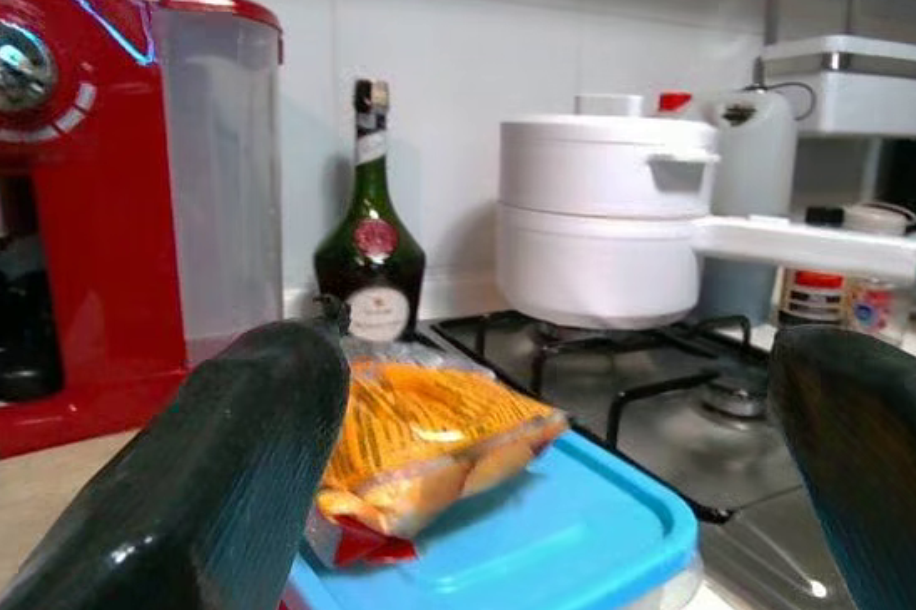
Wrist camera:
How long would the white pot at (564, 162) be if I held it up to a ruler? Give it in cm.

17.5 cm.

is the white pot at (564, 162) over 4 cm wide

Yes.

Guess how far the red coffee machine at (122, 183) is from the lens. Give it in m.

0.388 m.

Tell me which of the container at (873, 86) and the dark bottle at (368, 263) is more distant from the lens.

The container.

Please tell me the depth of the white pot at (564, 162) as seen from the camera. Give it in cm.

53.5 cm.

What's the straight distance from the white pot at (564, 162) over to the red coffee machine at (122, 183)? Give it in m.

0.304 m.

